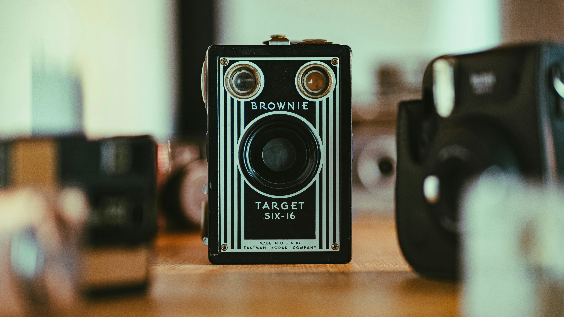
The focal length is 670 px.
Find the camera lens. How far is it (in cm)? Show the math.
Location: (279, 154)
Endpoints: (248, 181), (310, 128)
Apparent size = sqrt((310 - 248)**2 + (181 - 128)**2) = 82 px
True size ~ 4.9 cm
Depth = focal length * true size / apparent size = 670 * 4.9 / 82 = 40.0 cm
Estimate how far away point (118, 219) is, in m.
0.319
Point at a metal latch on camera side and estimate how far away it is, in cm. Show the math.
Location: (204, 218)
Endpoints: (204, 184), (204, 245)
Apparent size = 245 - 184 = 61 px
True size ~ 3.8 cm
Depth = focal length * true size / apparent size = 670 * 3.8 / 61 = 41.7 cm
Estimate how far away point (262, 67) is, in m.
0.409
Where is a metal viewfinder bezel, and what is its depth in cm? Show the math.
Location: (233, 72)
Endpoints: (225, 77), (260, 84)
Apparent size = sqrt((260 - 225)**2 + (84 - 77)**2) = 36 px
True size ~ 2.2 cm
Depth = focal length * true size / apparent size = 670 * 2.2 / 36 = 40.9 cm
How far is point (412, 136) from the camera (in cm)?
37.9
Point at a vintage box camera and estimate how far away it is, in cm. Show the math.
Location: (278, 152)
Endpoints: (277, 36), (280, 262)
Apparent size = sqrt((280 - 277)**2 + (262 - 36)**2) = 226 px
True size ~ 13.7 cm
Depth = focal length * true size / apparent size = 670 * 13.7 / 226 = 40.6 cm
